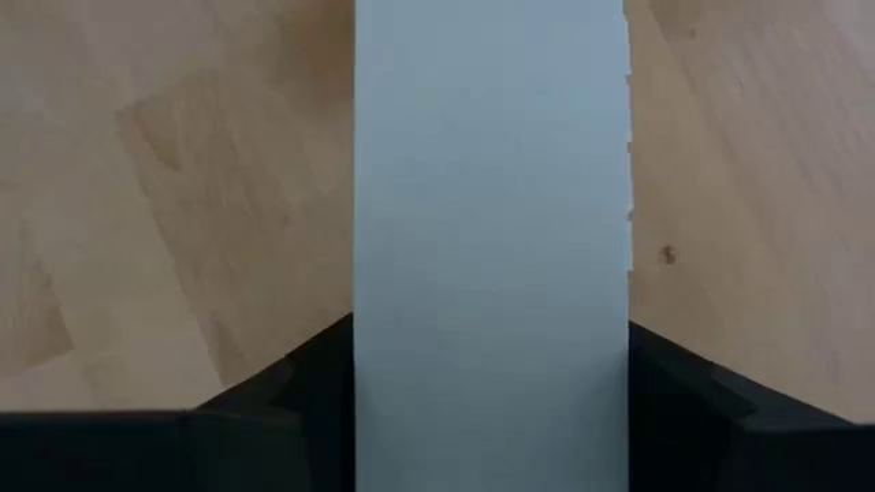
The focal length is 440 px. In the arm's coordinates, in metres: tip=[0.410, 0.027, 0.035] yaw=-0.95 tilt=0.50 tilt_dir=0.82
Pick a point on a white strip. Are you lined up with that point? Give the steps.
White strip: pixel (494, 200)
Spot straight below the gripper: (485, 323)
Error right in the picture: about 0.002 m
Error up in the picture: about 0.023 m
Picture right, in the arm's axes = (cos(yaw), sin(yaw)) = (cos(-0.95), sin(-0.95)) = (0.582, -0.813)
Picture up, in the arm's axes = (-sin(yaw), cos(yaw)) = (0.813, 0.582)
Move = error right * picture right + error up * picture up = 0.002 * (0.582, -0.813) + 0.023 * (0.813, 0.582) = (0.020, 0.012) m
New position = tip + move = (0.410, 0.027) + (0.020, 0.012) = (0.430, 0.039) m
Length of the move = sqrt(0.020^2 + 0.012^2) = 0.023 m
Lined up (within 0.02 m)? 0.023 >= 0.02, so no
